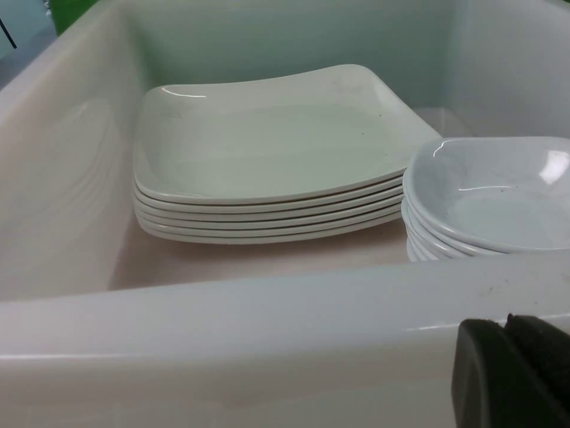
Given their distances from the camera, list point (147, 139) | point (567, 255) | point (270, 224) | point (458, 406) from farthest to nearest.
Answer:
point (147, 139)
point (270, 224)
point (567, 255)
point (458, 406)

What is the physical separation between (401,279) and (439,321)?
0.053 feet

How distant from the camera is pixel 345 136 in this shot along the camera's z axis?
1.568ft

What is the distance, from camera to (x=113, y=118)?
444 mm

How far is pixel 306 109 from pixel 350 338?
1.371 feet

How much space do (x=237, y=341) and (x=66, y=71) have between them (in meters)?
0.30

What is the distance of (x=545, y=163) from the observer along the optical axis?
0.34 m

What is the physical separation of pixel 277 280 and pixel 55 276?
0.697 feet

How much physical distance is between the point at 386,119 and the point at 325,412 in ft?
1.19

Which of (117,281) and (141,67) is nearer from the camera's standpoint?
(117,281)

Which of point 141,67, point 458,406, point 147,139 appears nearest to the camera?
point 458,406

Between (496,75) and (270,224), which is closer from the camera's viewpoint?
(270,224)

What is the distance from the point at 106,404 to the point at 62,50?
308mm

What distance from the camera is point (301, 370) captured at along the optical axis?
0.13 metres

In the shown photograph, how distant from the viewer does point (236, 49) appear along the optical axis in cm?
58.1

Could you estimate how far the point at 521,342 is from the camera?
0.10m

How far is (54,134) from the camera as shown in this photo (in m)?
0.33

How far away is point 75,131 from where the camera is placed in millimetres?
364

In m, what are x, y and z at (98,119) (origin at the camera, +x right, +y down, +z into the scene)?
(-0.140, -0.071, 0.409)

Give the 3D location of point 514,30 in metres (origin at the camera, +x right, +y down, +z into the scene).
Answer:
(0.194, -0.155, 0.452)

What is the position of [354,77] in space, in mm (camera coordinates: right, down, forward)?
(67, -132, 518)

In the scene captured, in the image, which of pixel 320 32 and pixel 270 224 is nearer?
pixel 270 224

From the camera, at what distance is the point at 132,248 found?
41.8 centimetres
